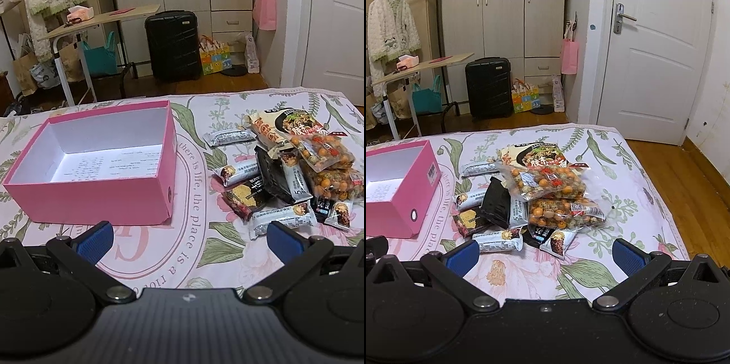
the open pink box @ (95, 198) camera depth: 34 cm
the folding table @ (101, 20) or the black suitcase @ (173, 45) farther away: the black suitcase
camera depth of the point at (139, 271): 33 cm
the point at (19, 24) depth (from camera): 131 cm
